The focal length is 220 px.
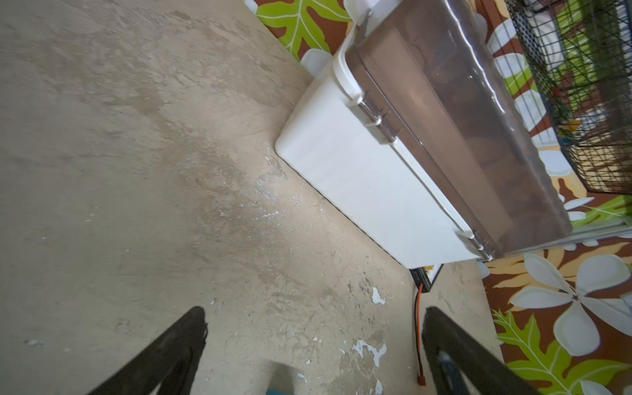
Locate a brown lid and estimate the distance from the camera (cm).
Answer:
(454, 118), 20.2 cm

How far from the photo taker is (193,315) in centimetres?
8.6

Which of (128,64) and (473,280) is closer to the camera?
(128,64)

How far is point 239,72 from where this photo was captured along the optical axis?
301 millimetres

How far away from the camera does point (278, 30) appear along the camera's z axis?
1.392 ft

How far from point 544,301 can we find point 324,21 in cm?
89.1

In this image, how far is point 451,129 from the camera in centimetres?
20.7

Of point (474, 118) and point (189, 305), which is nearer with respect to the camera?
point (189, 305)

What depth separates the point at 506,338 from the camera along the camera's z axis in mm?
646

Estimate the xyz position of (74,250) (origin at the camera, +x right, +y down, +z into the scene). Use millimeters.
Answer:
(-153, 33, 140)

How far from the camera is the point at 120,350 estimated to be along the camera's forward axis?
0.138 meters

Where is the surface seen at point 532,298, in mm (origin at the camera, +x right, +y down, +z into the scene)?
(642, 284, 652)

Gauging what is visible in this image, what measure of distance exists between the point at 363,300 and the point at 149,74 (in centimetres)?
34.4

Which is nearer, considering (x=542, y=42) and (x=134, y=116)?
(x=134, y=116)

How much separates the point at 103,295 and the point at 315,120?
20.9 cm

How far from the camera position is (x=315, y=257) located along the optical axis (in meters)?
0.272

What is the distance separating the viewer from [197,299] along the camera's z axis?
0.175 metres

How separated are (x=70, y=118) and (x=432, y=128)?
0.294m
